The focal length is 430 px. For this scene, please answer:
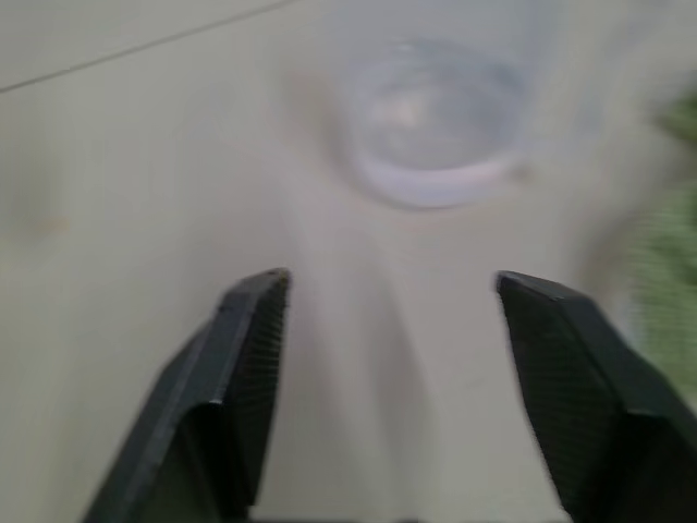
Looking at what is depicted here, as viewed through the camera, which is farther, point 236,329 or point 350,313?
point 350,313

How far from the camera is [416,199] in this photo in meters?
0.201

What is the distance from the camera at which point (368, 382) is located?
15.5 cm

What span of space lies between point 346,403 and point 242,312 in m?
0.091

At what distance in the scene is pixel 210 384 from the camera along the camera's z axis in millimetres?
60

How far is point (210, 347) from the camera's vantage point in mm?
65

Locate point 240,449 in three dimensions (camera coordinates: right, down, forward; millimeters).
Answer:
(-15, 28, 62)

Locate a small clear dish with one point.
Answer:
[430, 121]

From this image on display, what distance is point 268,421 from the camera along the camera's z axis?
7.6 cm

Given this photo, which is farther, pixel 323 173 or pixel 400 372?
pixel 323 173

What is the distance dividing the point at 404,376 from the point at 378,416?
17 millimetres

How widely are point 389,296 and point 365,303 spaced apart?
0.033 feet

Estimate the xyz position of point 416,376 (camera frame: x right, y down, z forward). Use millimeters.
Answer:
(26, 41, 153)

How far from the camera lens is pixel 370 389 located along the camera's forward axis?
6.04 inches

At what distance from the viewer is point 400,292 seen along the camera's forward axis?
17.4 cm

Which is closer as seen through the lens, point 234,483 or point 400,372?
point 234,483

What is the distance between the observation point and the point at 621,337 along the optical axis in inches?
2.62

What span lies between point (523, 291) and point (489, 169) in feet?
0.439
